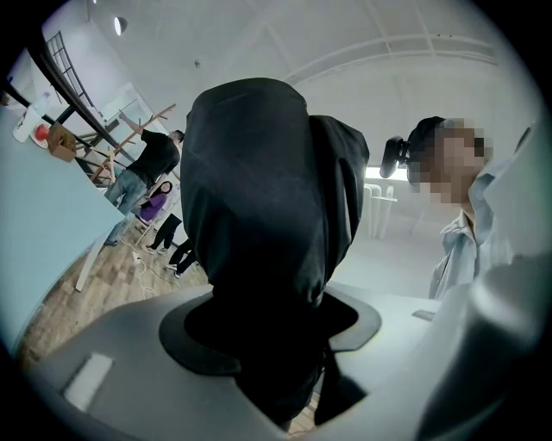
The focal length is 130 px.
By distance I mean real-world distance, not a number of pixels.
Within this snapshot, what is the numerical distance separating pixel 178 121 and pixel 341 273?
5.558m

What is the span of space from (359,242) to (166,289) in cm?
364.1

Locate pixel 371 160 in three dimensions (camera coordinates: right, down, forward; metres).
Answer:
(1.721, -1.017, 1.919)

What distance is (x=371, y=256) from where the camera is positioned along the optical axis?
2.175 metres

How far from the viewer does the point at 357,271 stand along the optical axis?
206.7cm

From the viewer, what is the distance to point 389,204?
1.707 m

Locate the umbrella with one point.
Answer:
[258,189]

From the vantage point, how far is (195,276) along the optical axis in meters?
2.687

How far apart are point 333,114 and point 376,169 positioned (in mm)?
1134

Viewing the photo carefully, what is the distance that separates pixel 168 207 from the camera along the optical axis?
8.198 feet

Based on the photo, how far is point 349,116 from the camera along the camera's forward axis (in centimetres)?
158.9

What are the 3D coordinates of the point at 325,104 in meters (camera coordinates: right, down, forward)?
(0.820, -1.841, 1.652)

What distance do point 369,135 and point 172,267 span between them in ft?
13.760

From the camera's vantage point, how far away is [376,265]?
2.015m

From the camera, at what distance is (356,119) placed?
1.553 m
